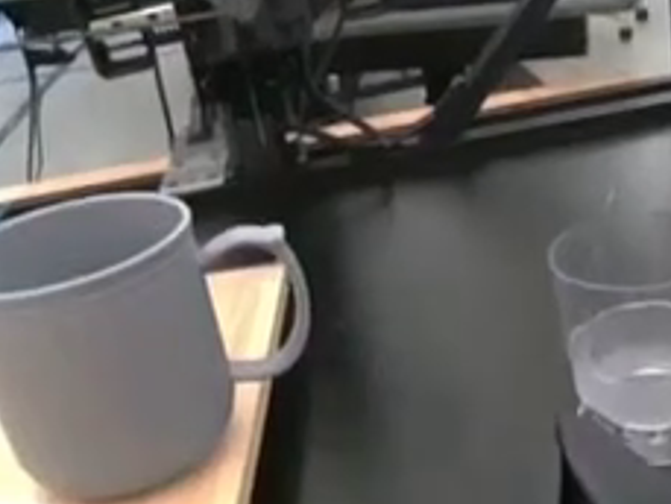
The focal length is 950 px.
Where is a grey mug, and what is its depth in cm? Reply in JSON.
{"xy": [80, 303], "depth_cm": 30.7}
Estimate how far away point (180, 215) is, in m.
0.347
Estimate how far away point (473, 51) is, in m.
0.993
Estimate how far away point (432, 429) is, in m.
0.430
